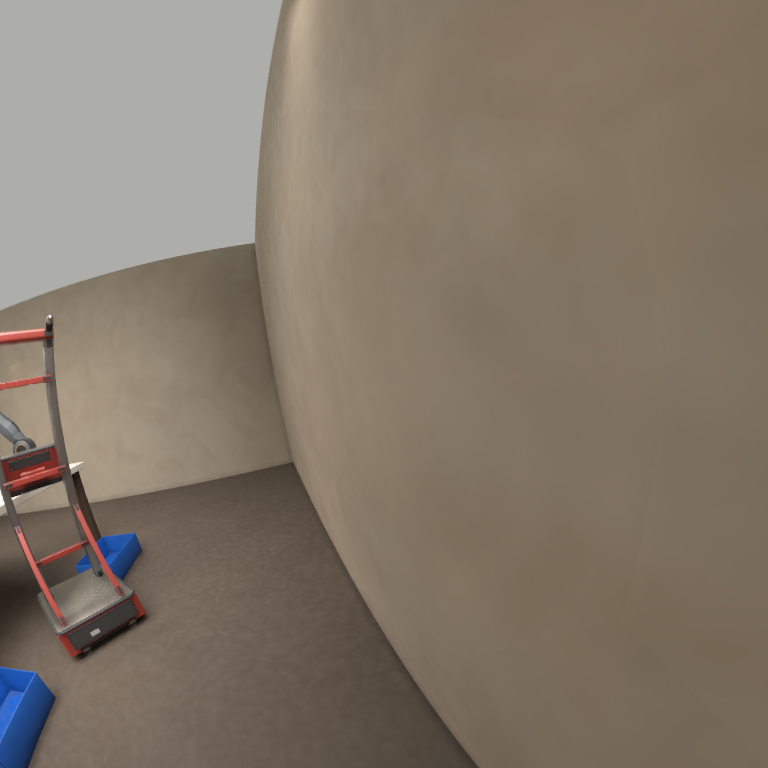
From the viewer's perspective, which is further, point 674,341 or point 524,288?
point 524,288

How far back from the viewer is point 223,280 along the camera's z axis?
153.55 inches

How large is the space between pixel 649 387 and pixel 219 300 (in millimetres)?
4439

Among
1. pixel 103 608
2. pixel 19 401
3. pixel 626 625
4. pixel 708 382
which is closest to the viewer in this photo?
pixel 708 382

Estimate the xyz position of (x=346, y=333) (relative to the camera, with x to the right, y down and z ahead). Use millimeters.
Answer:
(-82, -111, 759)

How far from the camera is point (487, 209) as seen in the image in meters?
0.270

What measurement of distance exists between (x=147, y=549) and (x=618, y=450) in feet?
9.887

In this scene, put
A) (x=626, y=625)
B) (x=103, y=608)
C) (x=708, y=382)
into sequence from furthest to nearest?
(x=103, y=608), (x=626, y=625), (x=708, y=382)

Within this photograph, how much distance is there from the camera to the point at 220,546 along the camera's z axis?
2.127 m

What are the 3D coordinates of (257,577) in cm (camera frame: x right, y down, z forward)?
(-73.0, 111.7, 171.4)

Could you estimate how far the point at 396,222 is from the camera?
43.3cm

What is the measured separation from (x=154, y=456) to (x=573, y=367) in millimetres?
4599

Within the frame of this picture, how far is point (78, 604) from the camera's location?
103.6 centimetres

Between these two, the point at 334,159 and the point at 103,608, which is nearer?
the point at 334,159

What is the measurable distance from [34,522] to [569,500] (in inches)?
206.01

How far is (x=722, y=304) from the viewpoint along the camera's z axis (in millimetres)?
115

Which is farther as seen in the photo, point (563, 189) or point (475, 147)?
point (475, 147)

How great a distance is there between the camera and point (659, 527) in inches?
6.55

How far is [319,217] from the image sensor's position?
2.617 ft

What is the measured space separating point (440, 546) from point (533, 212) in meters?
0.479

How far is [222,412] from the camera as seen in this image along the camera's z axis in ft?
12.906

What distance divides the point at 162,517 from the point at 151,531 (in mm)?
335

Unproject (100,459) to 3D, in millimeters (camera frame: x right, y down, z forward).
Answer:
(-3592, 957, 3333)
